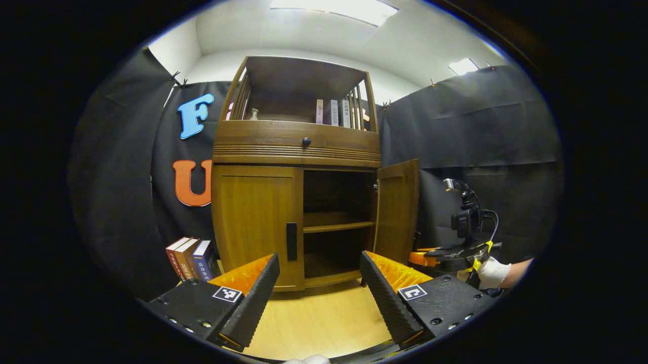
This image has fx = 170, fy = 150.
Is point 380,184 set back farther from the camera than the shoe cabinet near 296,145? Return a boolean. true
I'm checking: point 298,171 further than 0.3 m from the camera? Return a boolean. true
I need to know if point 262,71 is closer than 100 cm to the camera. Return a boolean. true
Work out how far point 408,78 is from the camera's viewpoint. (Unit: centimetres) Roughly 144.0 cm.
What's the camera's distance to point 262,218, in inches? Approximately 16.8 in.
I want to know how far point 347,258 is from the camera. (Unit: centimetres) Approximately 72.6 cm.
